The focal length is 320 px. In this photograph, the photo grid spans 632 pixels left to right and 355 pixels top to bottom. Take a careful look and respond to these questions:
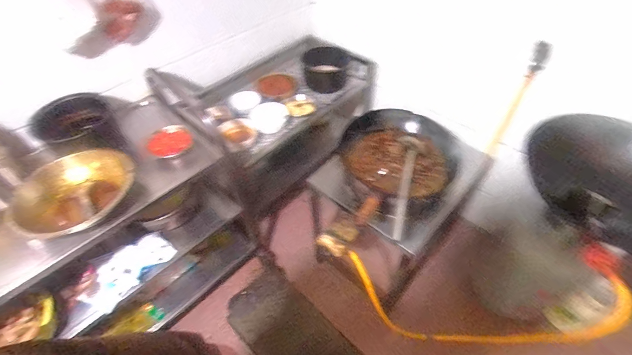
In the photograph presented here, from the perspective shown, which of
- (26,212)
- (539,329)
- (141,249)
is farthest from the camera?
(539,329)

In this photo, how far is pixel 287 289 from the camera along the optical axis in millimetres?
1541

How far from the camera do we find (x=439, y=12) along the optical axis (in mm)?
1885

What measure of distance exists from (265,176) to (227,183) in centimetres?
22.8

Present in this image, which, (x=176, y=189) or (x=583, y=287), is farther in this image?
(x=583, y=287)

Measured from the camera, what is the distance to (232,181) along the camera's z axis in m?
1.203

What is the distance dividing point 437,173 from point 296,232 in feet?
2.765

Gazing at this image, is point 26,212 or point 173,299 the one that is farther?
point 173,299

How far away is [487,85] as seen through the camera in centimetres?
201.8

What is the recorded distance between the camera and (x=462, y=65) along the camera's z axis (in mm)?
2038

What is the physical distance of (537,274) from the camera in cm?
123.5

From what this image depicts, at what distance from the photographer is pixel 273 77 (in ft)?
4.941

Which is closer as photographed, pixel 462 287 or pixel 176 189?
pixel 176 189

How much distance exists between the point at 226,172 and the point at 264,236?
585 millimetres

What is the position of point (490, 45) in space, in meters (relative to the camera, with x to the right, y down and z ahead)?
(1.053, -0.797, 1.918)

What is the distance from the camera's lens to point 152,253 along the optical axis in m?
1.096

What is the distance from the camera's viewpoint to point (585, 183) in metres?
1.027

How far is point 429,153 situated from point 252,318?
3.482 ft

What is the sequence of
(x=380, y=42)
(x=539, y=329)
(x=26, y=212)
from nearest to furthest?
1. (x=26, y=212)
2. (x=539, y=329)
3. (x=380, y=42)

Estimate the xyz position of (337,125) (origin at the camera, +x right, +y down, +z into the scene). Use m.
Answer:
(0.104, -0.251, 1.537)

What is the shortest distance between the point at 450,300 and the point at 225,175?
3.649 ft

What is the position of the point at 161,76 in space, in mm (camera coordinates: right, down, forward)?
(-576, -378, 1185)

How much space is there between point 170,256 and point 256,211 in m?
0.453
